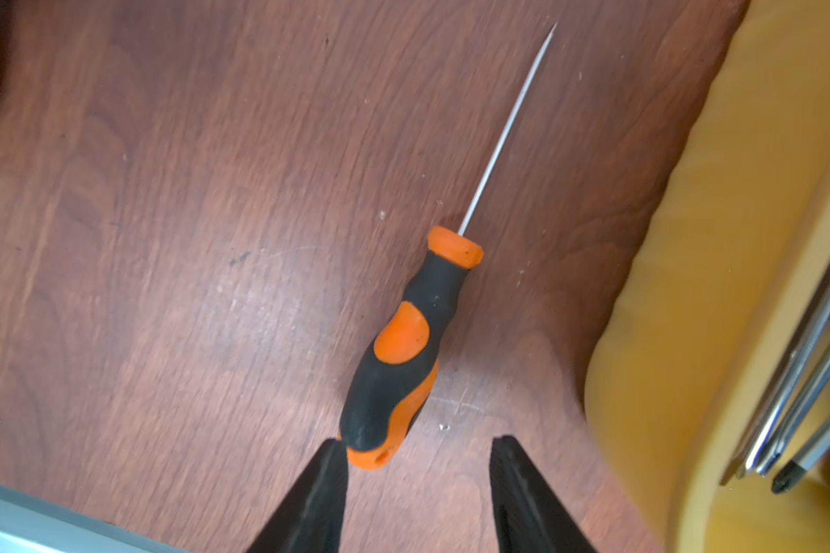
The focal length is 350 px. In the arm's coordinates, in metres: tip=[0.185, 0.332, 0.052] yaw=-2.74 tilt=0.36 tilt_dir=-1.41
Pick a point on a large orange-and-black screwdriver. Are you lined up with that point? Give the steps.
Large orange-and-black screwdriver: pixel (394, 374)
Where the gripper would land: (418, 406)
Gap right in the picture ≈ -0.008 m
Gap up in the picture ≈ 0.012 m
Picture right, in the arm's axes = (cos(yaw), sin(yaw)) = (cos(-2.74), sin(-2.74)) = (-0.920, -0.391)
Picture up, in the arm's axes = (-sin(yaw), cos(yaw)) = (0.391, -0.920)
Move = gap right × picture right + gap up × picture up = -0.008 × (-0.920, -0.391) + 0.012 × (0.391, -0.920) = (0.012, -0.008) m
Target = tip + move = (0.185, 0.332) + (0.012, -0.008) = (0.197, 0.324) m
Distance to move = √(0.012² + (-0.008)²) = 0.014 m
Lined up (within 0.02 m)? 0.014 < 0.02, so yes
